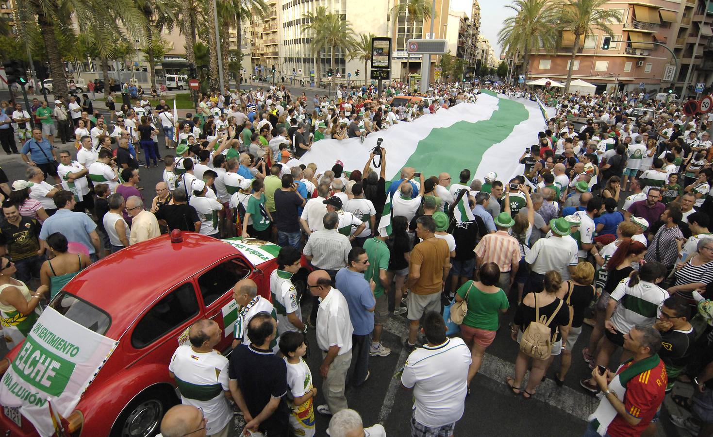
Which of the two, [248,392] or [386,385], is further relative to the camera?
[386,385]

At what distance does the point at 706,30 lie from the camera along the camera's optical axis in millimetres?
58500

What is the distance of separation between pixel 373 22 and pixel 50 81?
46531 millimetres

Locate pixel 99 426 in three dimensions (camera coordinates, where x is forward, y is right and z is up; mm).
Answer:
(3021, -2065, -1666)

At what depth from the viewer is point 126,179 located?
6742 millimetres

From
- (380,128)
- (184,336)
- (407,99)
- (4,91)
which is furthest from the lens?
(4,91)

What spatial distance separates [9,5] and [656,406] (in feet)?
273

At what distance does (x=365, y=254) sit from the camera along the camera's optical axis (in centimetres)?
377

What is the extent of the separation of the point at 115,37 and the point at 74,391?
15918mm

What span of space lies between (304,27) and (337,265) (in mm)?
64587

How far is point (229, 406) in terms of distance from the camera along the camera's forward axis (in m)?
3.33

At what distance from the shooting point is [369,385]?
14.6ft

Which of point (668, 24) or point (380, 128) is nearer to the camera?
point (380, 128)

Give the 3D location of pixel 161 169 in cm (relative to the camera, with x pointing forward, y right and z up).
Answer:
(1291, -667, 169)

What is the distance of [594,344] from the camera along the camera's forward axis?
4.88 m

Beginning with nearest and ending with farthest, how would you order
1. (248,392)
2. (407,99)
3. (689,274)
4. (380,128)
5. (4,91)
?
1. (248,392)
2. (689,274)
3. (380,128)
4. (407,99)
5. (4,91)

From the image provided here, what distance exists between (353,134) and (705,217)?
841cm

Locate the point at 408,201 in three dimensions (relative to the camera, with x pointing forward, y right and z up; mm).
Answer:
(5949, 821, 272)

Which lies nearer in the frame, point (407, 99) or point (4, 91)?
point (407, 99)

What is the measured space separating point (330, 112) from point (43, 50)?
35.7 m

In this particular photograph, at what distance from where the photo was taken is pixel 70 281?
3639mm

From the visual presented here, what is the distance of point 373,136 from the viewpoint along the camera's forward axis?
1056 centimetres

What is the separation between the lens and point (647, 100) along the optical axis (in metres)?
37.2
